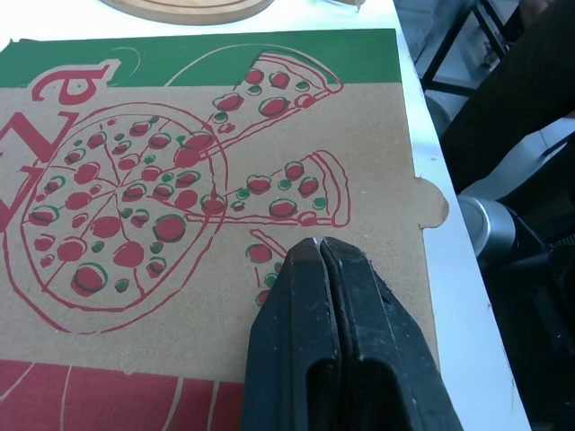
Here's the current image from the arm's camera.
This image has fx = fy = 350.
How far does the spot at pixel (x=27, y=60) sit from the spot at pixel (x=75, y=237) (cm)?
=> 12.7 centimeters
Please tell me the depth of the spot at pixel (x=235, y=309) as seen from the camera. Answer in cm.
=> 9.7 centimeters
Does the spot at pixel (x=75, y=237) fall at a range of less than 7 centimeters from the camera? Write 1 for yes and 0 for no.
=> 0
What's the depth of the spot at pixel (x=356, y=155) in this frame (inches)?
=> 4.9 inches
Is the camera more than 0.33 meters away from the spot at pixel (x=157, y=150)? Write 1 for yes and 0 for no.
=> 0
